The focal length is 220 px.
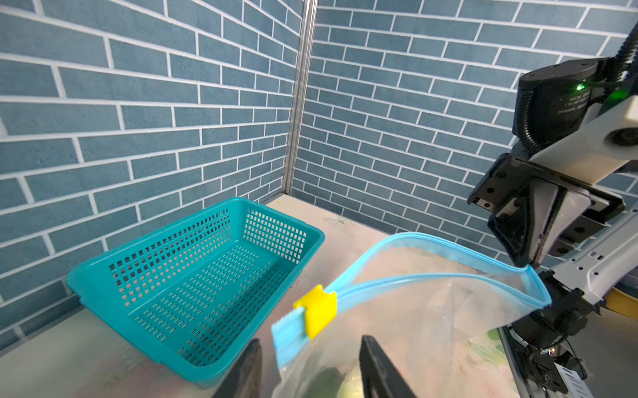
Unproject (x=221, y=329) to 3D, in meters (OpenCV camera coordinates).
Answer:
(-0.152, 0.180, 0.385)

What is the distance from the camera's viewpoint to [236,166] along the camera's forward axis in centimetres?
63.5

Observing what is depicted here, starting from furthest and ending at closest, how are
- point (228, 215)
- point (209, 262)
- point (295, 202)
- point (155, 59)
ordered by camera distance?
point (295, 202) > point (228, 215) > point (209, 262) > point (155, 59)

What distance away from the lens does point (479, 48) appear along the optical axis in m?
0.580

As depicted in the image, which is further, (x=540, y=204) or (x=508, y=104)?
(x=508, y=104)

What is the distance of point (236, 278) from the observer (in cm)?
48.3

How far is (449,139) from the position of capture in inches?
26.54

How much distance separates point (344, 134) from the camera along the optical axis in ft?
2.626

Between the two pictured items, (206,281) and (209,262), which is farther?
(209,262)

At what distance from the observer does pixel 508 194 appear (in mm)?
221

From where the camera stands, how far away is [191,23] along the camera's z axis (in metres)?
0.402

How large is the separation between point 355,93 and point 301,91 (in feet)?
0.623

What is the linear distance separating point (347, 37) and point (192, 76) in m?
0.506

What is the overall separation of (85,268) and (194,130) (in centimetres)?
29.9

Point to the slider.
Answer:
(316, 308)

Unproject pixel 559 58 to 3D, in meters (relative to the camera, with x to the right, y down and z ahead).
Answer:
(0.588, -0.353, 0.530)

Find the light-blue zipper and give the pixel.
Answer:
(397, 279)

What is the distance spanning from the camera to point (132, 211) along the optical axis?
0.417 meters

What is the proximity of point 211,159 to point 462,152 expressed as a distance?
71.5 cm
